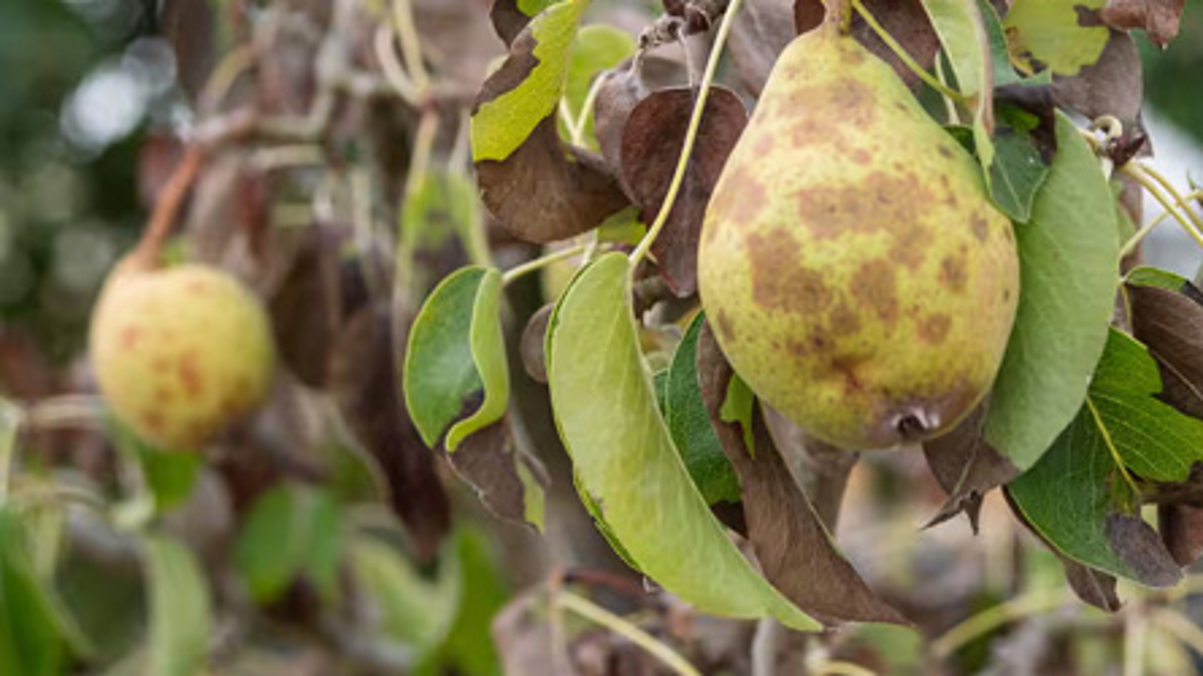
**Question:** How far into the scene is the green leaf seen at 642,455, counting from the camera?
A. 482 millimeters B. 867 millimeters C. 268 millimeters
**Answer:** A.

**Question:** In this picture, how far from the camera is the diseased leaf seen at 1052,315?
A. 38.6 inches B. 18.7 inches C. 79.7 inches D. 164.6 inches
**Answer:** B.

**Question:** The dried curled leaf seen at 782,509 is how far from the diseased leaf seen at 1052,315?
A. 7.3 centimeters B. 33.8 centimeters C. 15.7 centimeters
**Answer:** A.

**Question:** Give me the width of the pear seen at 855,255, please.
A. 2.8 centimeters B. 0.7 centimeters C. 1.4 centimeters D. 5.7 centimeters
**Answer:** D.

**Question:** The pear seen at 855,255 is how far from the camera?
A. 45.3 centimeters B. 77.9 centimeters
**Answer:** A.

